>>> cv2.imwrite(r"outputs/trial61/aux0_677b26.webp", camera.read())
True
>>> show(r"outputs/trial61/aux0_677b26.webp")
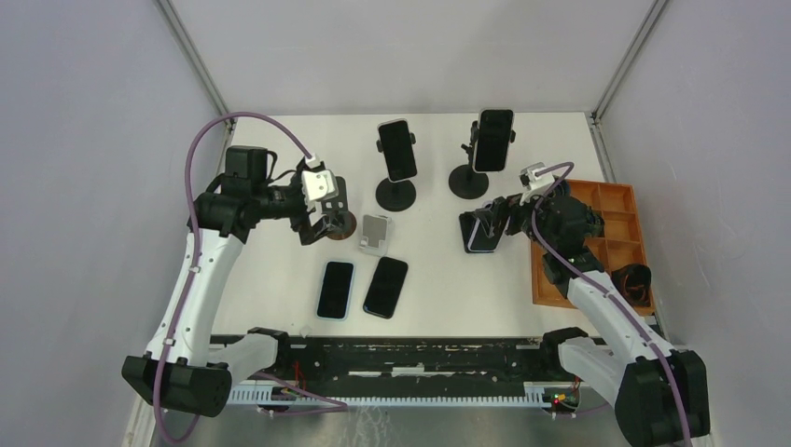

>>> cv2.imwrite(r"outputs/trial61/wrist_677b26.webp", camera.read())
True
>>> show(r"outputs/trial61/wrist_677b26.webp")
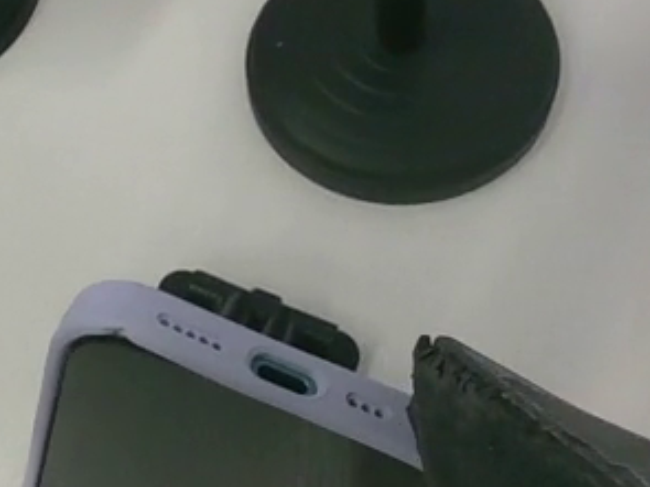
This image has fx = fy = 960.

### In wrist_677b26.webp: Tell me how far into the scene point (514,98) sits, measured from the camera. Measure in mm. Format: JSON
{"value_mm": 345}

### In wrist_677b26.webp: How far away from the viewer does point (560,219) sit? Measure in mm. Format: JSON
{"value_mm": 343}

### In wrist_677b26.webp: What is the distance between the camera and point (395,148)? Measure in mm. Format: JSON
{"value_mm": 339}

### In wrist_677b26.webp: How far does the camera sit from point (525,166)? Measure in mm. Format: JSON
{"value_mm": 351}

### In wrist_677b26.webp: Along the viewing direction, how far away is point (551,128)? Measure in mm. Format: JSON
{"value_mm": 358}

